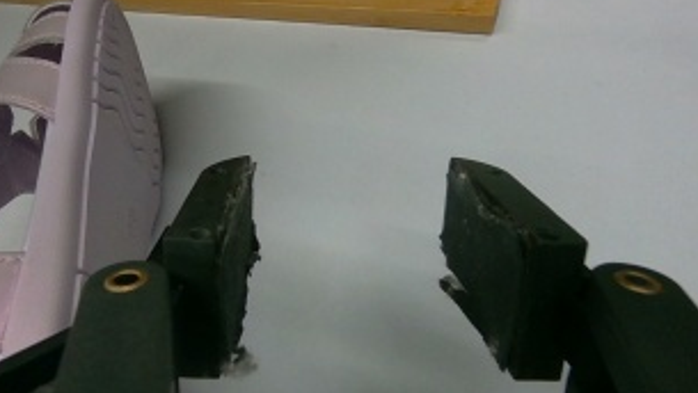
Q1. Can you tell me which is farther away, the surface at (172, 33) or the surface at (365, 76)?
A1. The surface at (172, 33).

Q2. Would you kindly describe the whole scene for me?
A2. Two dark gripper jaws with worn, ragged inner faces reach over a pale, plain surface. A light pinkish-purple piece of footwear with straps stands on the left, partly out of view. A strip of wood-coloured material runs along the top edge.

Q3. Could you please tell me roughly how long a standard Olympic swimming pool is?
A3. 50 metres

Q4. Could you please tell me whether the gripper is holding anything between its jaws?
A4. No, the space between the jaws is empty.

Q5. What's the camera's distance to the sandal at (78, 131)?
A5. 0.122 m.

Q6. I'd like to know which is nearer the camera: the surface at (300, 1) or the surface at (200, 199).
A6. The surface at (200, 199).

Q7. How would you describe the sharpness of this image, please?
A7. Somewhat soft and slightly grainy.

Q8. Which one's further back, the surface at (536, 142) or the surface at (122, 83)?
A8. The surface at (536, 142).

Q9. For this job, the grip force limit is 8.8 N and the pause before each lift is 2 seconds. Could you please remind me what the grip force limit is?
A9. The grip force limit is 8.8 N.

